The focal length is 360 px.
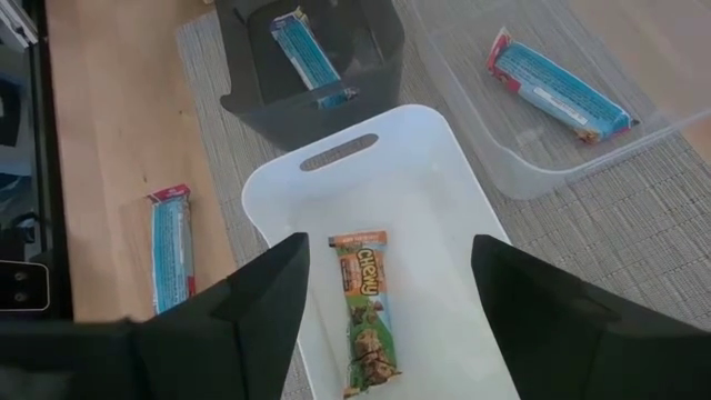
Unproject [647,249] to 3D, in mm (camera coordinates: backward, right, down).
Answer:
(-250, 206, 35)

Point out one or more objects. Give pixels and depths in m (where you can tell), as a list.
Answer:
- white tray [446,190]
- green-and-brown bar [364,311]: 0.250 m

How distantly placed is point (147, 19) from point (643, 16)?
51.2 centimetres

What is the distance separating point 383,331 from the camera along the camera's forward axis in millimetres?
245

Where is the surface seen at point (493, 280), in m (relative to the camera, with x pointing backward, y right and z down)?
(-0.092, 0.036, 0.021)

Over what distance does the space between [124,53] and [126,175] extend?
15.9 cm

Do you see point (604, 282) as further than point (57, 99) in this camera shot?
No

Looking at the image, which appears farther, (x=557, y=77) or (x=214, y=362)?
(x=557, y=77)

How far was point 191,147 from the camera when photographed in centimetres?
35.2

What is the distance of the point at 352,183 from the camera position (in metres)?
0.295

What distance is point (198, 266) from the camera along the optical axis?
1.020ft

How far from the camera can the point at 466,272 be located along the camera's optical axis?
0.265 metres

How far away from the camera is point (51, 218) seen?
352mm

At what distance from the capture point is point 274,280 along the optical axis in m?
0.079

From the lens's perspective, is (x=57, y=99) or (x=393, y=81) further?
(x=57, y=99)

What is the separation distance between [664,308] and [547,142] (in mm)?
138

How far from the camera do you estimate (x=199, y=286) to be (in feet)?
1.001
